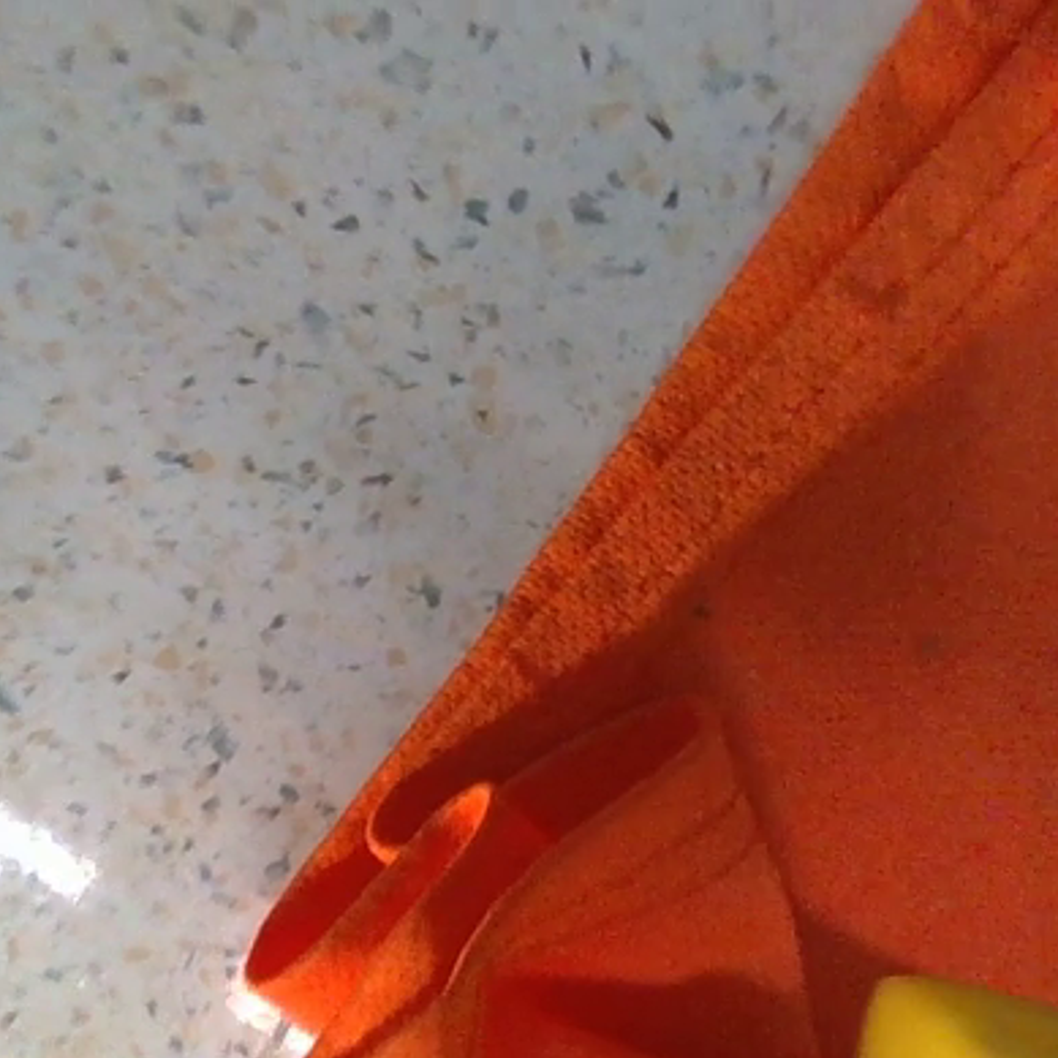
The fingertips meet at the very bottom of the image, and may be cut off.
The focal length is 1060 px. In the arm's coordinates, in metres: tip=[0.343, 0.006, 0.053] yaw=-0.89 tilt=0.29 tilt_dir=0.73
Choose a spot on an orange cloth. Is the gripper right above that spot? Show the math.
Orange cloth: pixel (928, 518)
Going straight down, the gripper lands at: (414, 1032)
Gap right in the picture ≈ 0.058 m
Gap up in the picture ≈ 0.043 m
Picture right, in the arm's axes = (cos(yaw), sin(yaw)) = (cos(-0.89), sin(-0.89)) = (0.629, -0.777)
Picture up, in the arm's axes = (-sin(yaw), cos(yaw)) = (0.777, 0.629)
Move = gap right × picture right + gap up × picture up = 0.058 × (0.629, -0.777) + 0.043 × (0.777, 0.629) = (0.070, -0.018) m
Goal = tip + move = (0.343, 0.006) + (0.070, -0.018) = (0.413, -0.012) m
Distance to move = √(0.070² + (-0.018)²) = 0.072 m
Lined up (within 0.02 m)? 0.072 ≥ 0.02, so no
